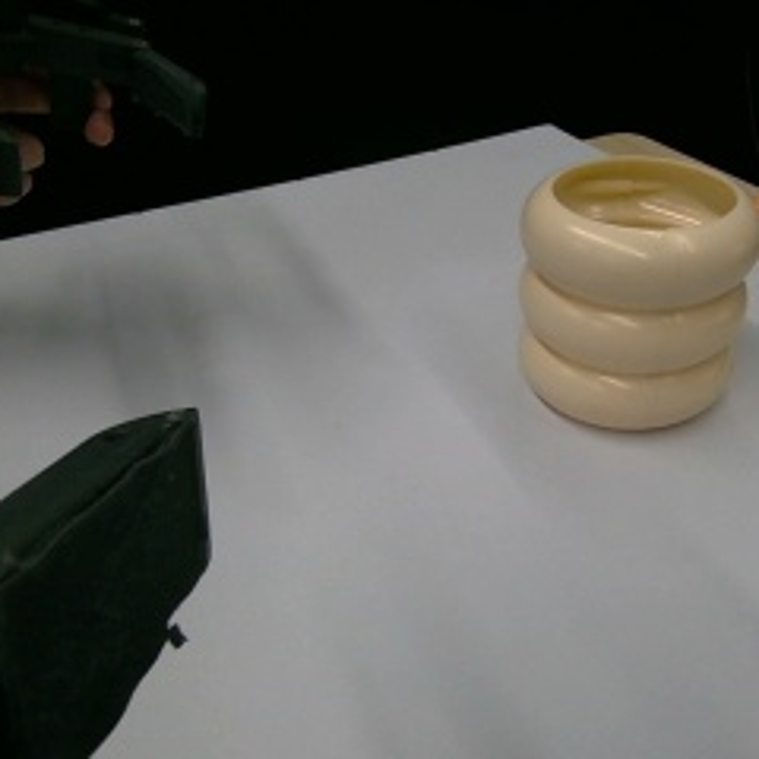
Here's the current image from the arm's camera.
<question>The cream holder: how wide?</question>
<answer>about 4 in</answer>
